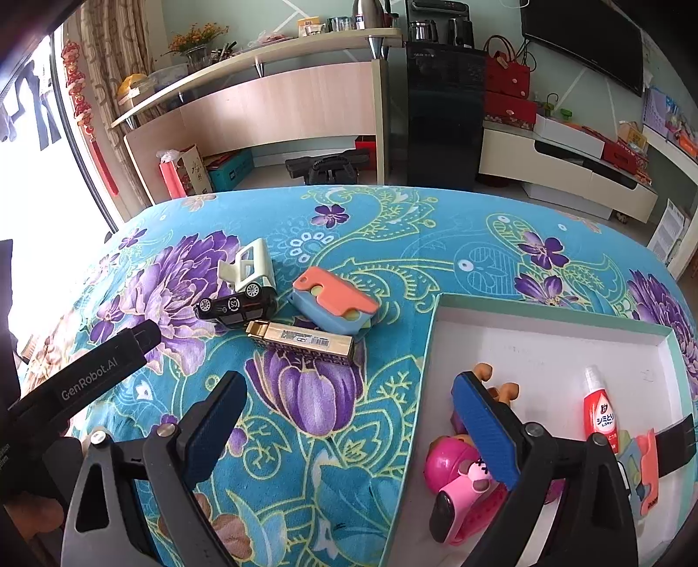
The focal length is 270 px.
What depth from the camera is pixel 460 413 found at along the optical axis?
103 millimetres

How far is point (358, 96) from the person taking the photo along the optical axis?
1009mm

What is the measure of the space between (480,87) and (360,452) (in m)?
1.22

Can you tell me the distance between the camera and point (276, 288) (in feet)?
0.80

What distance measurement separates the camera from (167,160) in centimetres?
99.0

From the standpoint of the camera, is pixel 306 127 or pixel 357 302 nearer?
pixel 357 302

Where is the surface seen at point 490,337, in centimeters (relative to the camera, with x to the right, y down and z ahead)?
(11.1, 2.9, 18.6)

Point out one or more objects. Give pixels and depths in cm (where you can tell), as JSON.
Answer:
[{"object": "pink toy", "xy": [456, 484], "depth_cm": 9.0}, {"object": "white tray", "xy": [545, 319], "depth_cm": 17.0}, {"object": "orange-and-blue case", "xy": [334, 301], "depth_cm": 20.5}, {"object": "red bottle", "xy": [600, 410]}, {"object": "black toy car", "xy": [236, 305], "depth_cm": 19.8}, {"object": "wooden counter", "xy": [279, 105], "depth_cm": 108.5}]

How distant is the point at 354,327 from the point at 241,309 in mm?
90

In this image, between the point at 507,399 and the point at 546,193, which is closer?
the point at 507,399

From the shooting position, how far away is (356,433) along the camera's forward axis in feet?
0.52

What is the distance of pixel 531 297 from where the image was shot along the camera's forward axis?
0.20 meters

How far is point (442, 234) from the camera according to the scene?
26.3cm

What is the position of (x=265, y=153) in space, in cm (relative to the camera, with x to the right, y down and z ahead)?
(-53.8, -95.9, 150.0)

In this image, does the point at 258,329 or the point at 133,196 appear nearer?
the point at 258,329

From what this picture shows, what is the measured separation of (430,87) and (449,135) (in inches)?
9.15

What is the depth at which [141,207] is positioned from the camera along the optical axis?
115.8 cm

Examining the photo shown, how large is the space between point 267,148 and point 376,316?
169.3 centimetres
